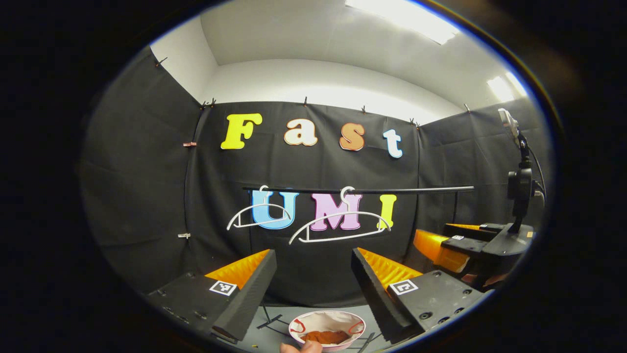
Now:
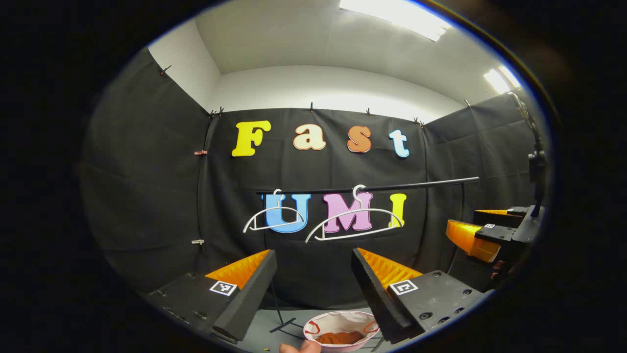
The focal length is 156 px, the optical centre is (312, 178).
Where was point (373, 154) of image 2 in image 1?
[365, 153]
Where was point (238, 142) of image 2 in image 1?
[228, 135]
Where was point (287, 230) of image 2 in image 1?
[273, 226]
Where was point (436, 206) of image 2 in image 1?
[426, 208]
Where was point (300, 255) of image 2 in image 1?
[286, 253]
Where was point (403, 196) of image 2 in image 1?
[393, 197]
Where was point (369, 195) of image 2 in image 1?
[358, 196]
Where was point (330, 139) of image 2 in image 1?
[322, 136]
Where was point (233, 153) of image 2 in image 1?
[222, 145]
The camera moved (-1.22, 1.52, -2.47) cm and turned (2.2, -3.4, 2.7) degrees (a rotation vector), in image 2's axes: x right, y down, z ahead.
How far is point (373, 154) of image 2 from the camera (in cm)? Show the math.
Match in image 1: (365, 153)
Lens distortion: small
Corrected for the turn = (365, 153) rotated by (-2.2, 3.4, -2.7) degrees = (374, 156)
Shift in y = 156 - 154 = 2 px, too small to triangulate
Estimated depth ≈ 114.7 cm
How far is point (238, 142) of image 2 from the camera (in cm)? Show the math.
Match in image 1: (228, 135)
Lens distortion: too large to triangulate
Estimated depth ≈ 105.8 cm
